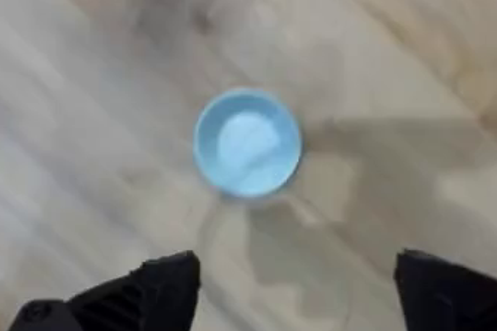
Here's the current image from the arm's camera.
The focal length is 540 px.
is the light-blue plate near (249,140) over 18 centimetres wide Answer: Nope
